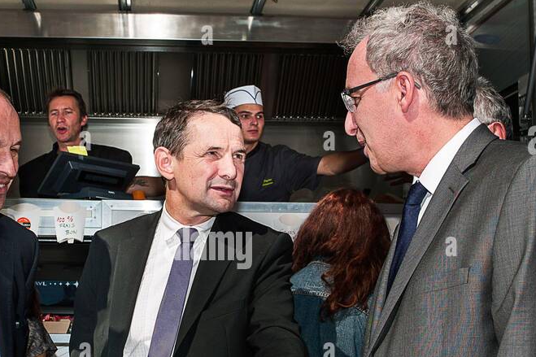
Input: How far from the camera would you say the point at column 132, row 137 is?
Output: 4.74 m
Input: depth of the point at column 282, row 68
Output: 4.44 m
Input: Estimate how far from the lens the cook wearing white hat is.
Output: 3.80 m
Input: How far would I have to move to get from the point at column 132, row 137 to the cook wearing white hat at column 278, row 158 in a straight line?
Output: 1.13 m
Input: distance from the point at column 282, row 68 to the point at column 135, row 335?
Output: 2.71 m
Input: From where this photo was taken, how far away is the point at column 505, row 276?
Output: 1.48 m
